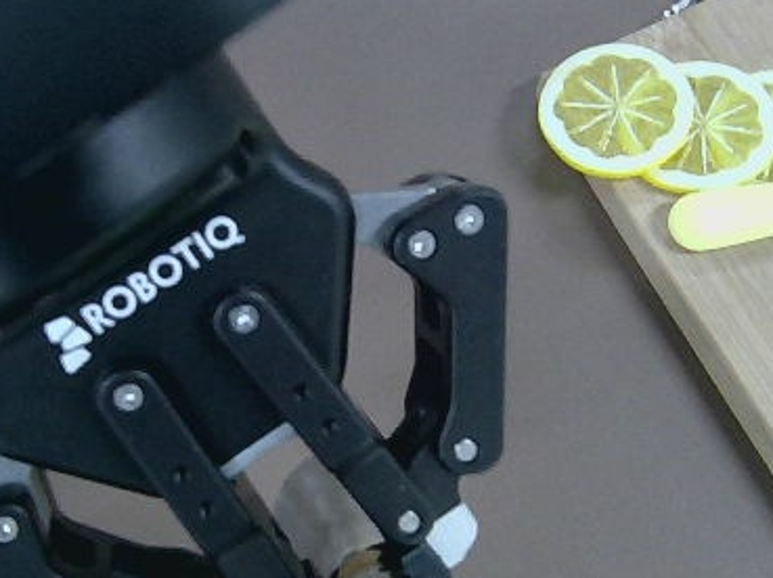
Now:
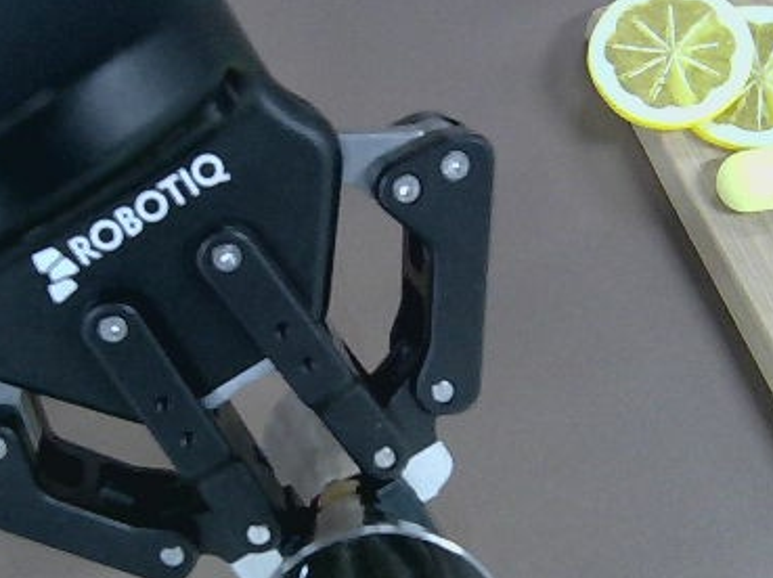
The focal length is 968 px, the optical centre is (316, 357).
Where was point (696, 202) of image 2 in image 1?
[651, 243]
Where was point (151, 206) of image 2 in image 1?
moved
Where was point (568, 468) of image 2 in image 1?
[546, 507]
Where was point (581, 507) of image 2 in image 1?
[561, 546]
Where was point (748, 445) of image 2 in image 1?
[722, 477]
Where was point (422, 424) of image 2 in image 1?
moved
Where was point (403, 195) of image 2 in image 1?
moved
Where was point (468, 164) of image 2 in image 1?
moved
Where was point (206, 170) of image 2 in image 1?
moved
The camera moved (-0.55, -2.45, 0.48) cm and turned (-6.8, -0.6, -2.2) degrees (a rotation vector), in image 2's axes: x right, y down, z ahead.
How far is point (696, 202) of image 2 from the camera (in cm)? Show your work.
Match in image 1: (651, 243)
Lens distortion: small
Without the rotation = (651, 243) rotated by (6.8, 0.6, 2.2) degrees = (676, 137)
Disparity in y = 137 - 202 = -65 px
Pixels from centre = 137 - 357 = -220 px
Depth = (focal length × move down - pixels from centre × move ahead) / disparity = (968 × (-2.45) - (-220) × 0.48) / (-65) = (-2371.6 - (-105.6)) / (-65) = -2266 / (-65) = 34.9 cm
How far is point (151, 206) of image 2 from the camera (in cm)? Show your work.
Match in image 1: it moved, so can't triangulate
Estimated depth ≈ 16.6 cm
